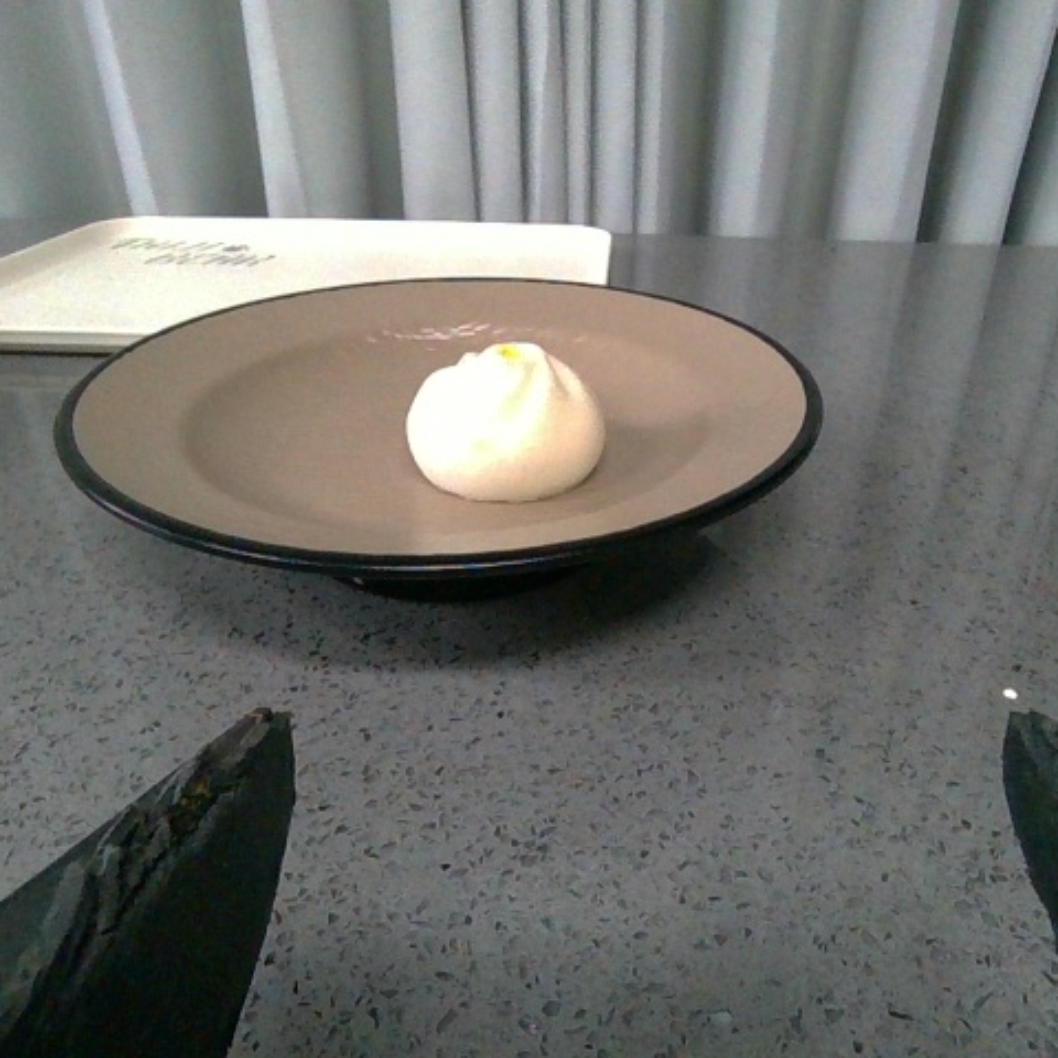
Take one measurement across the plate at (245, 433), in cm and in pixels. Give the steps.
True span ≈ 19.8 cm
Edge pixels: (56, 439), (816, 439)
Span in the image = 816 - 56 = 760 px
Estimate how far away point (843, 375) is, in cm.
41.6
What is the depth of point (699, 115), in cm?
65.4
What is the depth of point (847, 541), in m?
0.28
